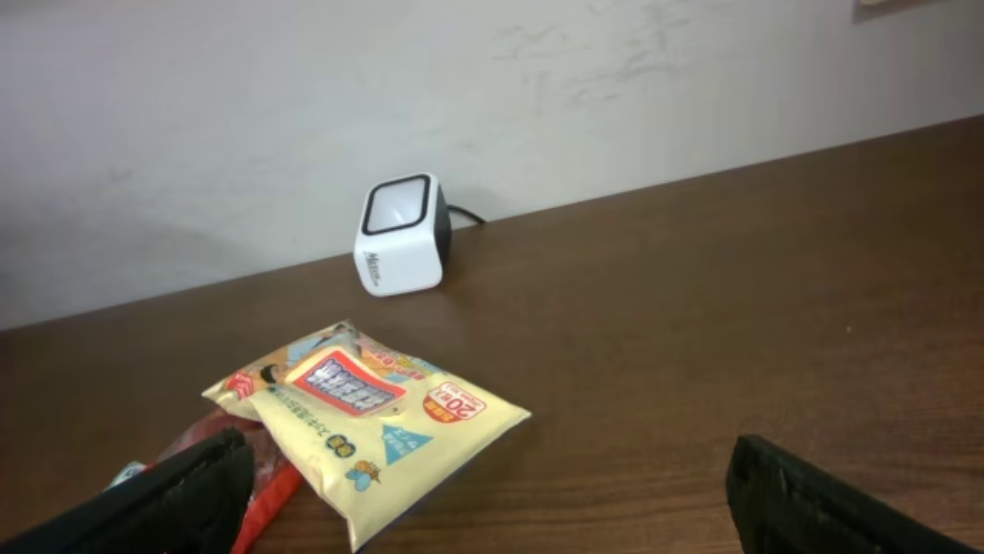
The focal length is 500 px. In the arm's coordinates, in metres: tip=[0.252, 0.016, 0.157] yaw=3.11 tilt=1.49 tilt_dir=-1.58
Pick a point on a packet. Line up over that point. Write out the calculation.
Packet: at (377, 422)
Spot straight below the gripper: below the image
Offset right in the image ≈ -0.106 m
Offset up in the image ≈ 0.156 m
Image right, in the arm's axes = (cos(yaw), sin(yaw)) = (cos(3.11), sin(3.11)) = (-1.000, 0.032)
Image up, in the arm's axes = (-sin(yaw), cos(yaw)) = (-0.032, -1.000)
Move = offset right × image right + offset up × image up = -0.106 × (-1.000, 0.032) + 0.156 × (-0.032, -1.000) = (0.101, -0.159) m
Goal = tip + move = (0.252, 0.016) + (0.101, -0.159) = (0.353, -0.143) m
Length of the move = √(0.101² + (-0.159)²) = 0.188 m
Lined up before the move (within 0.02 m)? 0.188 ≥ 0.02, so no
